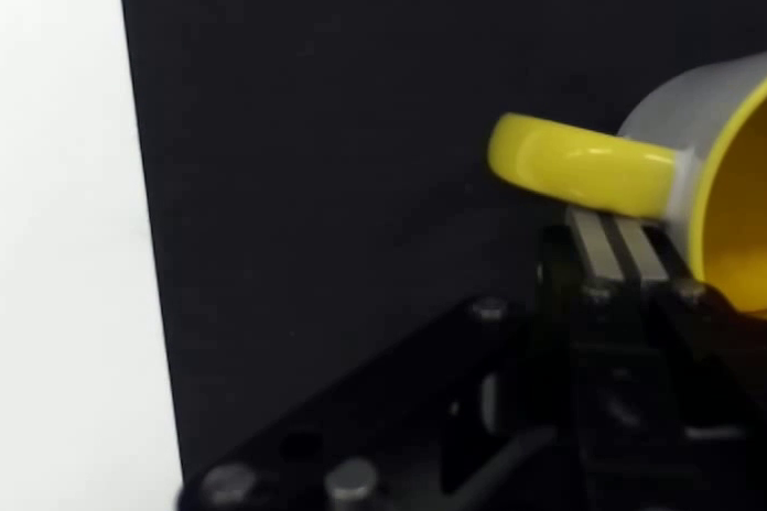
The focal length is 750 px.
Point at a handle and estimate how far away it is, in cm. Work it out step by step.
Location: (598, 171)
Opposite edges: (490, 145), (669, 187)
Size in the image = sqrt((669 - 490)^2 + (187 - 145)^2) = 184 px
Actual size: about 4.1 cm
Distance = focal length * actual size / size in the image = 750 * 4.1 / 184 = 16.7 cm
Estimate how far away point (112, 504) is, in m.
0.253
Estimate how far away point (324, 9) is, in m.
0.234
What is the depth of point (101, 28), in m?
0.236
